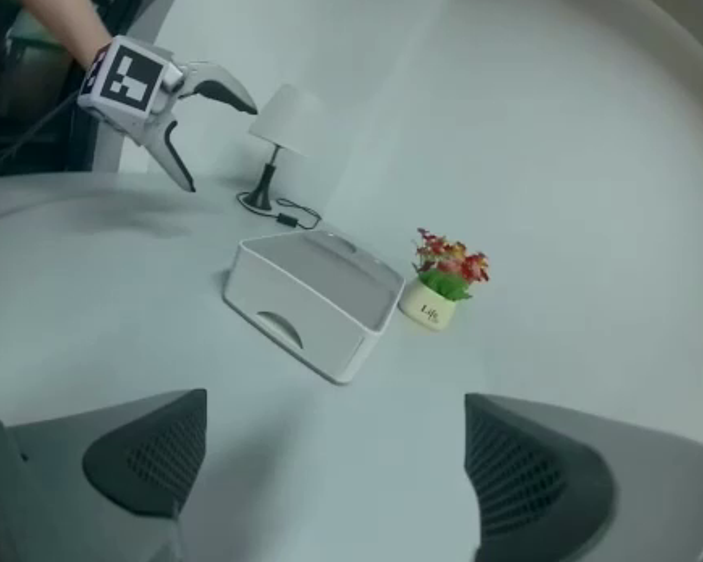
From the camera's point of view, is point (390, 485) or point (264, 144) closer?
point (390, 485)

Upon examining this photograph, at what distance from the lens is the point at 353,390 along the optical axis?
0.277 meters

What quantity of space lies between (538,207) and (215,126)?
3.919ft

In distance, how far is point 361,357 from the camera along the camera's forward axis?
25.6cm

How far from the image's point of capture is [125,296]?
8.23 inches

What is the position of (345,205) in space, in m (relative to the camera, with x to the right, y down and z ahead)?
(-0.023, -0.298, 0.936)

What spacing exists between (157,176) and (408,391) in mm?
815

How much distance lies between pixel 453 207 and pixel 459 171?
0.133 metres

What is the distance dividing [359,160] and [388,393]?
0.836 meters

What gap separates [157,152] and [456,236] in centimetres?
90.5

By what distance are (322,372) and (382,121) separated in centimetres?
90.5

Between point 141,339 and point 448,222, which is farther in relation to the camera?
point 448,222

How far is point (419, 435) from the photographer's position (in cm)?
26.0

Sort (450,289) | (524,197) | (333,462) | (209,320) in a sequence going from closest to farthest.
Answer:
(333,462)
(209,320)
(450,289)
(524,197)

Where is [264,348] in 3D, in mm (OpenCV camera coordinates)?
(-101, 79, 266)

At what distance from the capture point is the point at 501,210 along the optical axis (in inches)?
32.10

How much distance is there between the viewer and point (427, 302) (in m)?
0.508

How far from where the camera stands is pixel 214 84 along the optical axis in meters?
0.227

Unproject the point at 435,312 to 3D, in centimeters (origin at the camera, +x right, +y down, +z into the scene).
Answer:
(18.0, 6.7, 50.8)

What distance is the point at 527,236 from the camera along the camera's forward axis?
81.4 centimetres

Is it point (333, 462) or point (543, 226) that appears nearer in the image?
point (333, 462)

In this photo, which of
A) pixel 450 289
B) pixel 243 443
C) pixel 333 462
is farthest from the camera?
pixel 450 289

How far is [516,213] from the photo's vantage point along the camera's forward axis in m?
0.806
